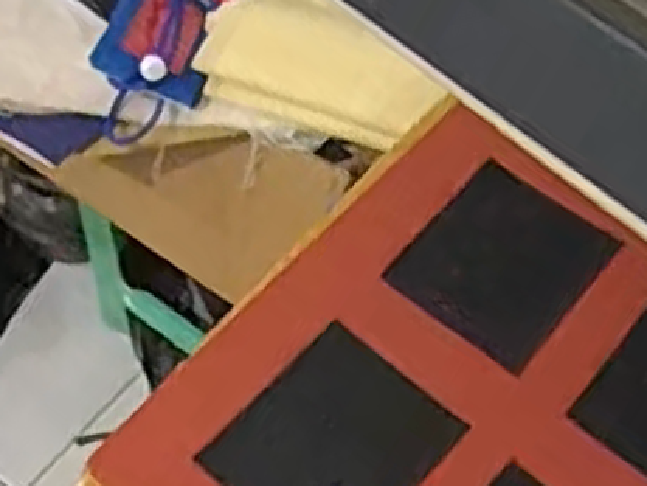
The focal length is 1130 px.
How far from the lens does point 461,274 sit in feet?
1.938

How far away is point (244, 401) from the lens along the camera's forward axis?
0.560m

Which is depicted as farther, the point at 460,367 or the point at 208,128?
the point at 208,128

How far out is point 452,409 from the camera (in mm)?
554

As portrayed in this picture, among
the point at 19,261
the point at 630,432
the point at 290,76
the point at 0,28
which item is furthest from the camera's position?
the point at 19,261

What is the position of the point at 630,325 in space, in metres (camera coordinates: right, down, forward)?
(0.157, 0.042, 0.567)

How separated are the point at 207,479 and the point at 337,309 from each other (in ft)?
0.343

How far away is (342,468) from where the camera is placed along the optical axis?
543mm

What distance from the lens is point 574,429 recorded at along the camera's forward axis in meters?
0.547

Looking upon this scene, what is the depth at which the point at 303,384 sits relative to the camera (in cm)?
56.4

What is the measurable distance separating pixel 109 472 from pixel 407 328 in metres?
0.157

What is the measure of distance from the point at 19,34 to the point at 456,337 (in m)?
0.453

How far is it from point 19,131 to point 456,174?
1.160 feet

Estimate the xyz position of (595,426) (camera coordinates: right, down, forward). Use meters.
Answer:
(0.133, 0.090, 0.547)

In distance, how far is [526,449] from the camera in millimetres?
543

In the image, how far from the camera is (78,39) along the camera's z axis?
33.27 inches

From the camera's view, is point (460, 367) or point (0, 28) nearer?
point (460, 367)

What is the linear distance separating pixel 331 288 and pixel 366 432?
79mm

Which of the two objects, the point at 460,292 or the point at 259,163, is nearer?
the point at 460,292

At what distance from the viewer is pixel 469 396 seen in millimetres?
558

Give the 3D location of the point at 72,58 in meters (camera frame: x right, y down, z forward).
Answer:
(-0.179, -0.133, 0.839)

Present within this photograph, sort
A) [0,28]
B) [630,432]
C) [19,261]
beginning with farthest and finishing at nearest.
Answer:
[19,261] → [0,28] → [630,432]

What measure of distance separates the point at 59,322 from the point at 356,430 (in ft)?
3.117
